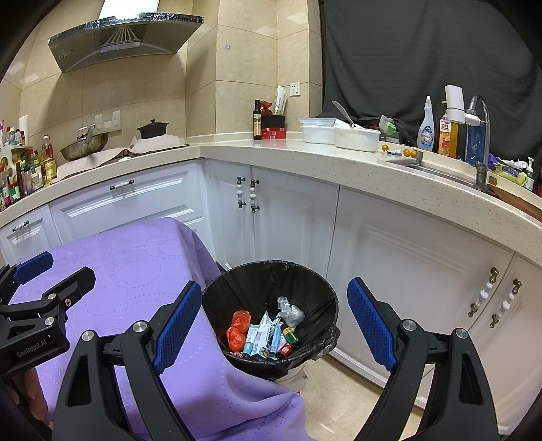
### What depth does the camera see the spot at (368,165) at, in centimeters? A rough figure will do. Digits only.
36

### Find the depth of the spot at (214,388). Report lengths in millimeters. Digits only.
171

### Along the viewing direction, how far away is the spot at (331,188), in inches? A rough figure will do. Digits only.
19

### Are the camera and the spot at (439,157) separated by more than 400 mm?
yes

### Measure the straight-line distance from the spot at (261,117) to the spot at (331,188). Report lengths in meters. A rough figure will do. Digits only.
0.80

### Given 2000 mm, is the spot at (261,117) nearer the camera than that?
yes

